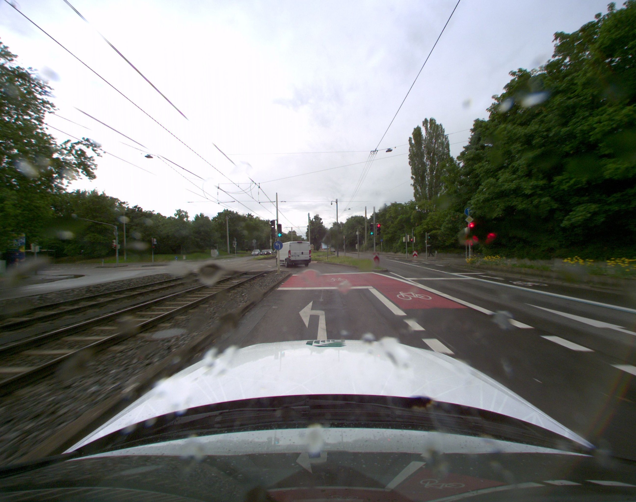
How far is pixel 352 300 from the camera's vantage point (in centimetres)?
705

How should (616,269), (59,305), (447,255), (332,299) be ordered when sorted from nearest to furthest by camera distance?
(332,299)
(59,305)
(616,269)
(447,255)

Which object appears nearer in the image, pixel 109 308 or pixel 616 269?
pixel 109 308

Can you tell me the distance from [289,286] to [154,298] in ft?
16.2

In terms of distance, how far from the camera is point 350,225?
75320 mm

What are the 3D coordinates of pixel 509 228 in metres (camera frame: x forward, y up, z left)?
(16.86, 1.46, -13.22)

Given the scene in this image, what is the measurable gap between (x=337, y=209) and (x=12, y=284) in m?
28.3

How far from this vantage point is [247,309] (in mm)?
5962

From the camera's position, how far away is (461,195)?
60.7 ft

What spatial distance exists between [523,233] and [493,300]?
13.7m

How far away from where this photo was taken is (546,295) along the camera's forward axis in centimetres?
729

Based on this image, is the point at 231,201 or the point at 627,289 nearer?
the point at 627,289

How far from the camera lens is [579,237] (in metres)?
12.9

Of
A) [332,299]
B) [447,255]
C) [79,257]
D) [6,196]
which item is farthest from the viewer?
[79,257]

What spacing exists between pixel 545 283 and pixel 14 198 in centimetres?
2778

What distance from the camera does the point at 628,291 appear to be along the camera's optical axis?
7409 millimetres

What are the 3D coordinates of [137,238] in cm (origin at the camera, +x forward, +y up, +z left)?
(4632, 215, 3600)

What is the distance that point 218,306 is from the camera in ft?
21.6

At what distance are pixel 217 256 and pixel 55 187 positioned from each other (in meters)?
39.1

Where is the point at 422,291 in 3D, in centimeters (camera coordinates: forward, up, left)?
(836, -144, -353)

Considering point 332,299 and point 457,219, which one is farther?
point 457,219

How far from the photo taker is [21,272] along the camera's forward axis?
65.4ft

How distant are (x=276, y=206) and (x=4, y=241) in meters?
18.6
